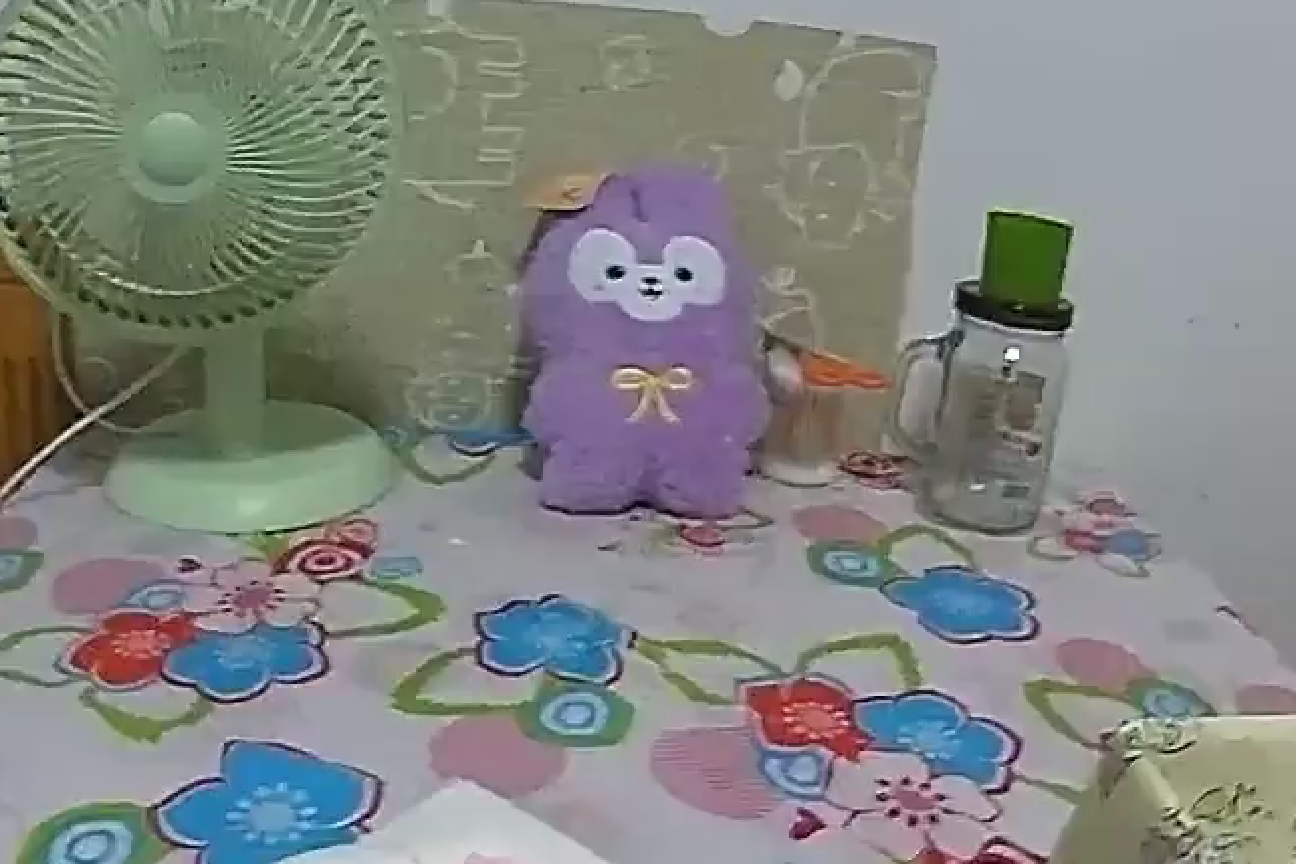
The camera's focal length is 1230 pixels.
Query: Quick check: width of the purple plush toy at <633, 296>?
Result: Best guess: 13 cm.
Query: Please determine how far apart the green desk fan at <183, 108> and the purple plush toy at <633, 296> are.
Result: 28 cm
Query: Estimate how far from the lens the purple plush toy at <633, 296> is.
Result: Depth: 68 cm.
